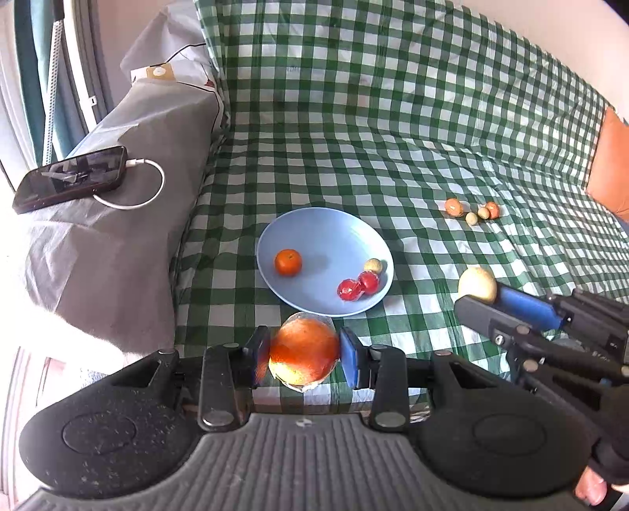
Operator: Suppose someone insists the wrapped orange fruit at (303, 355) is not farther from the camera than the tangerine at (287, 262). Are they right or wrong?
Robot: right
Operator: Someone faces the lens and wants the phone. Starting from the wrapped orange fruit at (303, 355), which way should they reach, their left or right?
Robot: right
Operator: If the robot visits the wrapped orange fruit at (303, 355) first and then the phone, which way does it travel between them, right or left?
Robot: left
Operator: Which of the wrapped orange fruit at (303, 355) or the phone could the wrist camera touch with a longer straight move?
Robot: the phone
